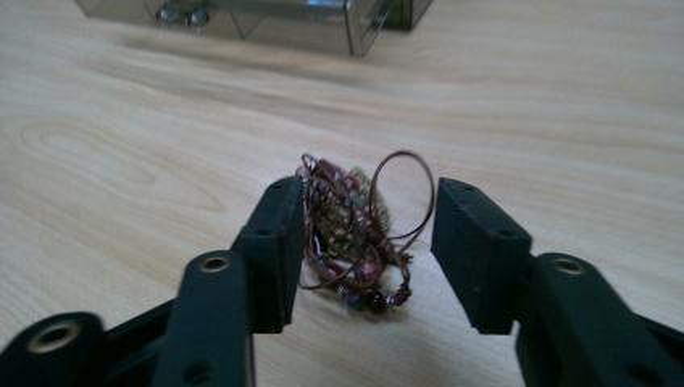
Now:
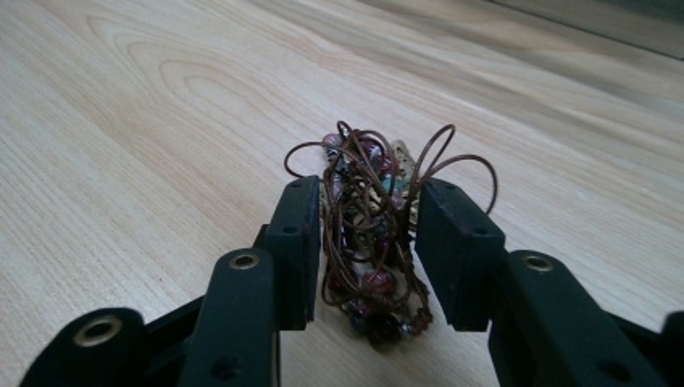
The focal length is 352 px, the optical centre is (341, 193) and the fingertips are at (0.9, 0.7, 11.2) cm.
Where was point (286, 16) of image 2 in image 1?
[125, 77]
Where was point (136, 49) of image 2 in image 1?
[3, 123]
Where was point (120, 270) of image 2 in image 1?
out of view
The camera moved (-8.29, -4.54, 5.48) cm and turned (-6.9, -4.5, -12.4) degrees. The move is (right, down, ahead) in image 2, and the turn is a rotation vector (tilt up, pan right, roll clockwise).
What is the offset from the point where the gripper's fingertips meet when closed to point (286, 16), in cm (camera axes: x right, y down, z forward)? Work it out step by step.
Match in image 1: (125, 77)
Lens distortion: small
Without the rotation = (125, 77) rotated by (6.9, 4.5, 12.4) degrees = (185, -8)
Parallax in x = 185 − 286 = -101 px
Pixels from centre = 185 − 341 = -156 px
Depth = (focal length × move right − pixels from centre × move ahead) ÷ parallax = (352 × (-8.29) − (-156) × 5.48) ÷ (-101) = (-2918.08 − (-854.88)) ÷ (-101) = -2063.2 ÷ (-101) = 20.4 cm
Right of the camera = (x − centre x) × depth ÷ focal length = (286 − 341) × 20.4 ÷ 352 = -3.2 cm
Down from the camera = (y − centre y) × depth ÷ focal length = (16 − 193) × 20.4 ÷ 352 = -10.3 cm
From the fingertips = (right, down, depth) − fingertips = (-3.2, -10.3, 20.4) − (0.9, 0.7, 11.2) = (-4.1, -11.0, 9.2) cm
Between the fingers? no
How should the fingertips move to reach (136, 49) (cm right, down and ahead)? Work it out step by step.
Match in image 1: (3, 123)
Lens distortion: small
Without the rotation = (3, 123) rotated by (6.9, 4.5, 12.4) degrees = (66, 17)
Parallax in x = 66 − 136 = -70 px
Pixels from centre = 66 − 341 = -275 px
Depth = (focal length × move right − pixels from centre × move ahead) ÷ parallax = (352 × (-8.29) − (-275) × 5.48) ÷ (-70) = (-2918.08 − (-1507)) ÷ (-70) = -1411.08 ÷ (-70) = 20.2 cm
Right of the camera = (x − centre x) × depth ÷ focal length = (136 − 341) × 20.2 ÷ 352 = -11.8 cm
Down from the camera = (y − centre y) × depth ÷ focal length = (49 − 193) × 20.2 ÷ 352 = -8.3 cm
From the fingertips = (right, down, depth) − fingertips = (-11.8, -8.3, 20.2) − (0.9, 0.7, 11.2) = (-12.7, -9.0, 9.0) cm
Between the fingers? no
